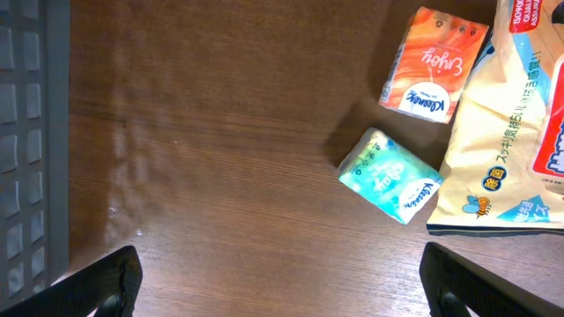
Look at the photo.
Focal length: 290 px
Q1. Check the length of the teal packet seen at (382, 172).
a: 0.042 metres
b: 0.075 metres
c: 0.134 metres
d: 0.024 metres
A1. b: 0.075 metres

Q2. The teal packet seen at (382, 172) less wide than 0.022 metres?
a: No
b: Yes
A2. a: No

